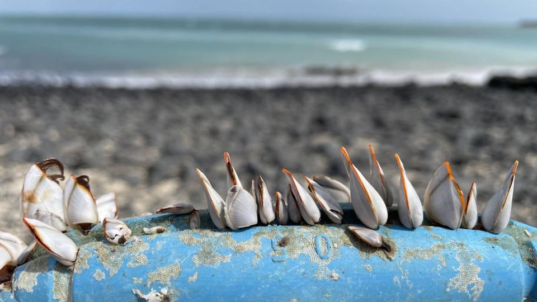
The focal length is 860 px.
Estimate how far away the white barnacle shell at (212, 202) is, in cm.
33.8
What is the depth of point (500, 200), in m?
0.343
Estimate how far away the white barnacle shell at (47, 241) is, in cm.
32.4
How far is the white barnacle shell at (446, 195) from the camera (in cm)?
34.0
